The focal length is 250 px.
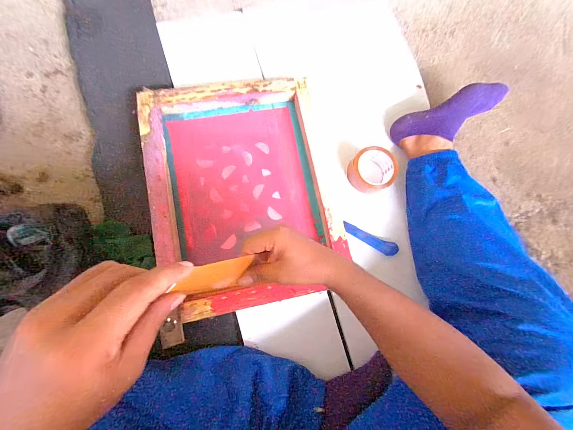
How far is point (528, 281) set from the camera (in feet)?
1.327

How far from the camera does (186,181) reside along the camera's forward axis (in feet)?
1.755

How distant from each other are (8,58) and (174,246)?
21.66 inches

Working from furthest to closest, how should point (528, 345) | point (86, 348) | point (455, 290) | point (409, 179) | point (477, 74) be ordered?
point (477, 74)
point (409, 179)
point (455, 290)
point (528, 345)
point (86, 348)

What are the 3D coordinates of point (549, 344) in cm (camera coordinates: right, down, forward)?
(39.5, 19.4, 37.6)

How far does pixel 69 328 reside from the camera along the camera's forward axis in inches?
5.77

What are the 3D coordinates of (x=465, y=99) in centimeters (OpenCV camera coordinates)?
(37.6, -24.4, 52.7)

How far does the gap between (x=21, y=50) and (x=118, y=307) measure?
0.734 metres

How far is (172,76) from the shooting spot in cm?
57.6

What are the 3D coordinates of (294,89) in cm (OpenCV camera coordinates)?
(1.8, -28.0, 56.0)

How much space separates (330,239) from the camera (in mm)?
519

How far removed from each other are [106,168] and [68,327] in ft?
1.711

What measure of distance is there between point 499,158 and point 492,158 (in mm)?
19

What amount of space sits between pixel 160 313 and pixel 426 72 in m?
0.786

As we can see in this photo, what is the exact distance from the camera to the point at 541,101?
25.90 inches

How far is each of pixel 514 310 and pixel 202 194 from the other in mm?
605

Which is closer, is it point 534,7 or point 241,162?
point 241,162

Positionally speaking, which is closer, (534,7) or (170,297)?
(170,297)

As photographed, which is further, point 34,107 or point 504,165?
point 504,165

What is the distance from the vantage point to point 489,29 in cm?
67.2

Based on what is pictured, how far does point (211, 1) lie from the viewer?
2.005 feet

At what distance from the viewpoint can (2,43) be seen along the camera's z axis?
1.769ft

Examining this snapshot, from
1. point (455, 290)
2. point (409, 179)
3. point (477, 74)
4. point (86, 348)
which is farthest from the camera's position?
point (477, 74)
